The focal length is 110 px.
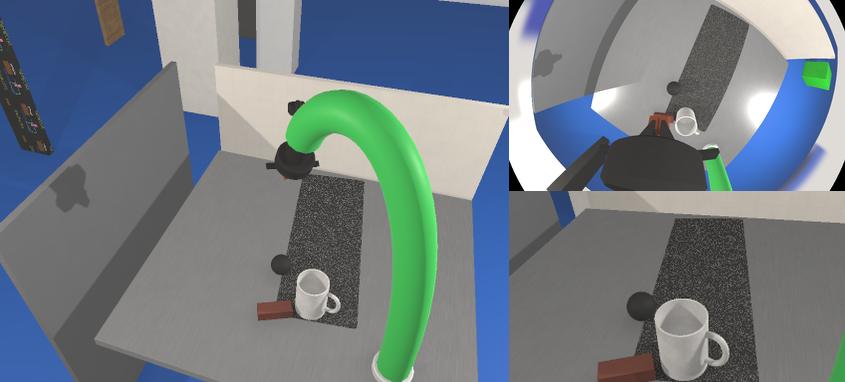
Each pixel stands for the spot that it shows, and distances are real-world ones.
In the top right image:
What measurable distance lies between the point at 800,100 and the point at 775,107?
2.494ft

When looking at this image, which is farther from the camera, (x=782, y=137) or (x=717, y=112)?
(x=782, y=137)

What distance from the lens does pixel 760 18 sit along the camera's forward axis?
340 mm

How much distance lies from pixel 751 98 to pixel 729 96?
0.126 m

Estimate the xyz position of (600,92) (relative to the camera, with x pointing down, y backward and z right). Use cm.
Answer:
(-1.8, -49.3, -40.3)

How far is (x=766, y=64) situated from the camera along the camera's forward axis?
16.50 inches

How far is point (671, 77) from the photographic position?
0.460 m

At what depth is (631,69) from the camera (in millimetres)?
462

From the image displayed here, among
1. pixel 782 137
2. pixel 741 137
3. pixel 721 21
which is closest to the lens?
pixel 721 21

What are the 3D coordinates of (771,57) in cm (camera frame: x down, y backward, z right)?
(-19.7, -40.9, 48.8)

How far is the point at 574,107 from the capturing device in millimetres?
1307

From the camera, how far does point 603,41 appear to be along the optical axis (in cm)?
51.1

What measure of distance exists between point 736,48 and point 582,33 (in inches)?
28.35

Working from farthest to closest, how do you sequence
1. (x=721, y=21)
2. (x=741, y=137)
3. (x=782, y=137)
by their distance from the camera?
(x=782, y=137) → (x=741, y=137) → (x=721, y=21)

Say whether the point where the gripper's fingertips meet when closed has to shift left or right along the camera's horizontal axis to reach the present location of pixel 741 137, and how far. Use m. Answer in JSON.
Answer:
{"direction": "right", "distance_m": 0.364}

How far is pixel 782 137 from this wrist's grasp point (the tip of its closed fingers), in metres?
2.243

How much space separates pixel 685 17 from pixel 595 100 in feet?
2.018

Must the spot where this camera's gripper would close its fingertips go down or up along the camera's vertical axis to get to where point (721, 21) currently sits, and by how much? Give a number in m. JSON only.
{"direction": "up", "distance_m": 0.358}

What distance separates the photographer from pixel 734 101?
18.33 inches

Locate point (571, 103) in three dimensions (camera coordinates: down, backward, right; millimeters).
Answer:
(139, -1302, -1815)

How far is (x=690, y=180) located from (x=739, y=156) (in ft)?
5.833

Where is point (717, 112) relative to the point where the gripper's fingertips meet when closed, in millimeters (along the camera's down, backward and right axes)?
(46, -346, 205)

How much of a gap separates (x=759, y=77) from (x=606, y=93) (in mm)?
764

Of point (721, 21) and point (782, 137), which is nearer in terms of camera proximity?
point (721, 21)

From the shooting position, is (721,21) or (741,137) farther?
(741,137)

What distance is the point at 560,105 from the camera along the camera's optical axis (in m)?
1.342

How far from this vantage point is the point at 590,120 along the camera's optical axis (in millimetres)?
1321
